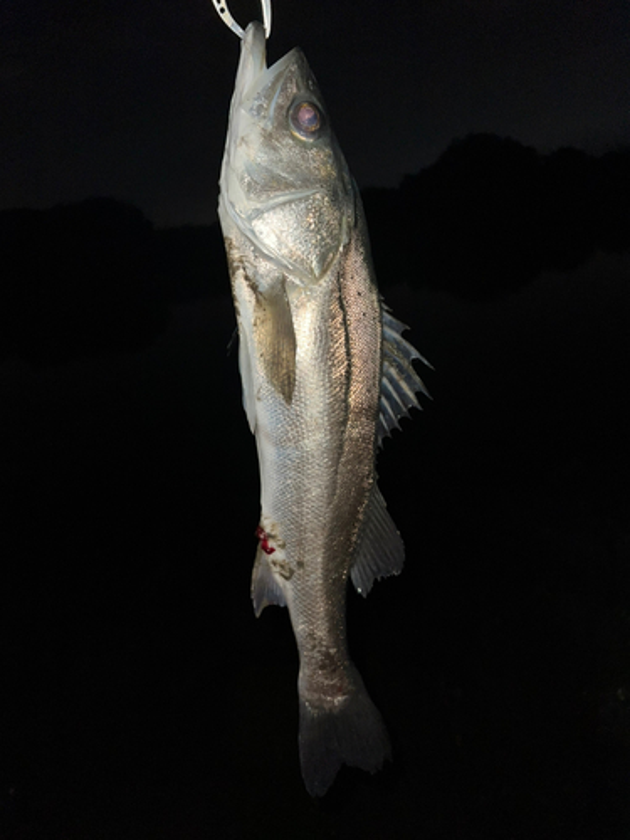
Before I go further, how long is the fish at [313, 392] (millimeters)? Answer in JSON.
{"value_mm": 520}
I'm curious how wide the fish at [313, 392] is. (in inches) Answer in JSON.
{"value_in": 4.7}
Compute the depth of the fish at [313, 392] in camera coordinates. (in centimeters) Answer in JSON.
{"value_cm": 30.5}
